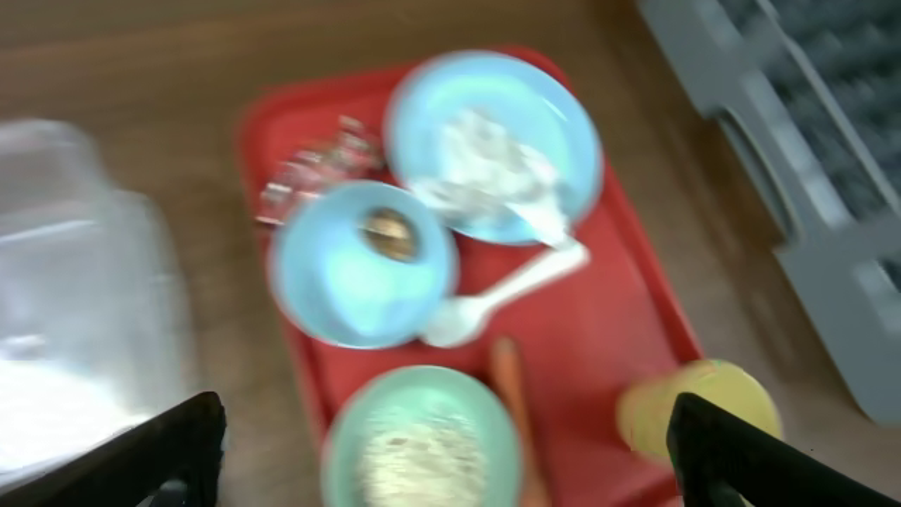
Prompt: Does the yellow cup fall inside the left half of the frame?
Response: No.

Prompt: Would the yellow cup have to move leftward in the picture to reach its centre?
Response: Yes.

